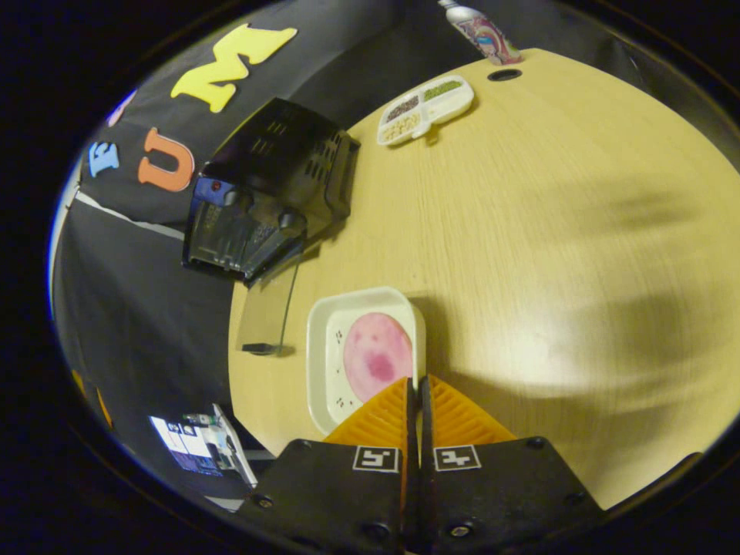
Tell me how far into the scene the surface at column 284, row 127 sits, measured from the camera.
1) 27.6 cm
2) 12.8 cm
1) 27.6 cm
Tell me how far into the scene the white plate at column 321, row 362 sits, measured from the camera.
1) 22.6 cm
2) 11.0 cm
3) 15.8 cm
1) 22.6 cm
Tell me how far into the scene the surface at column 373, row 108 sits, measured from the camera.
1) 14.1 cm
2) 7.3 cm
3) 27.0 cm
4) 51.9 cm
4) 51.9 cm
